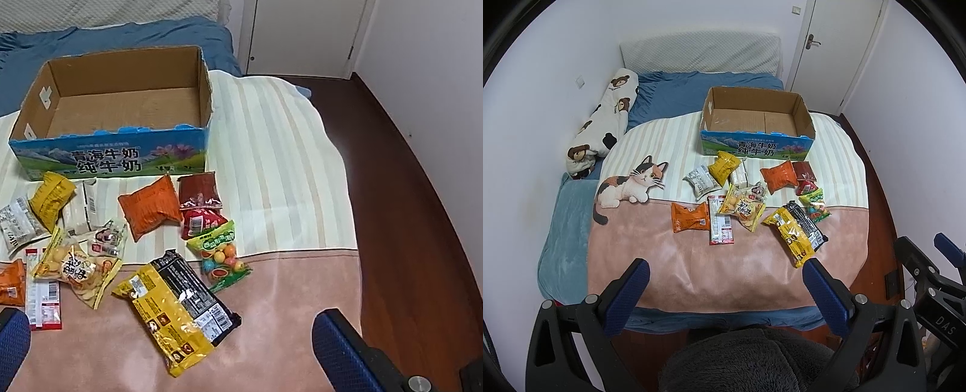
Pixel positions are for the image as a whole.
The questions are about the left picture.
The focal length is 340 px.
How far does the camera sit from the empty cardboard milk box at (113,161)? 18.5in.
For this image, determine the depth of the yellow chips bag at (82,272). 15.7in.
the depth at pixel (160,168)? 19.6in.
Quick one: depth of pixel (192,334)? 14.7in.
Pixel (154,87) and pixel (261,250): which one is nearer to the camera? Pixel (261,250).
camera to pixel (22,161) distance pls 17.0in.
